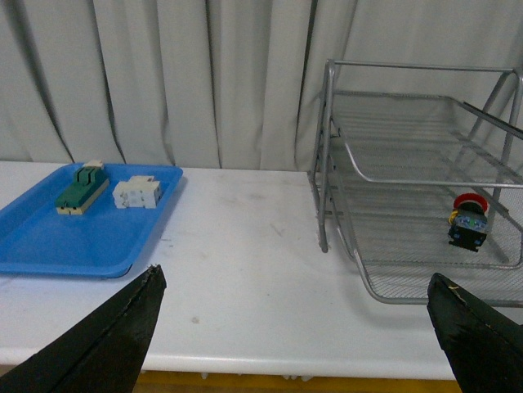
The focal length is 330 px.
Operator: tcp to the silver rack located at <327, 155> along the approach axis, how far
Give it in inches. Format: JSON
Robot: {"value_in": 15.8}
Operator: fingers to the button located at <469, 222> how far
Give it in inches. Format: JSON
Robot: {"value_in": 14.8}
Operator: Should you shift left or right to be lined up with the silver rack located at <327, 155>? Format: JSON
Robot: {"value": "right"}
